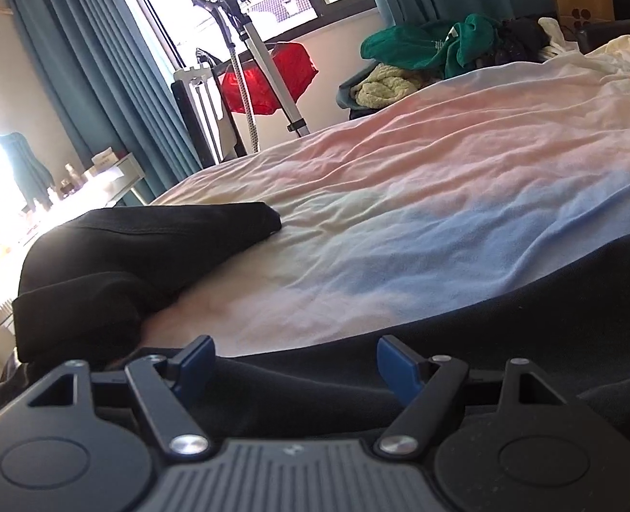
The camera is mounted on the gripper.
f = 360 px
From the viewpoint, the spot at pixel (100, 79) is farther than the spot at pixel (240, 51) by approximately 0.41 metres.
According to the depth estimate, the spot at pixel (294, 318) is 0.31 metres from the camera.
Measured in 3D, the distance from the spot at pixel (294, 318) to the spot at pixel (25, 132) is 2.12 metres.
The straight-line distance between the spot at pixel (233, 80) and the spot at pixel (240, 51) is 0.15 metres.
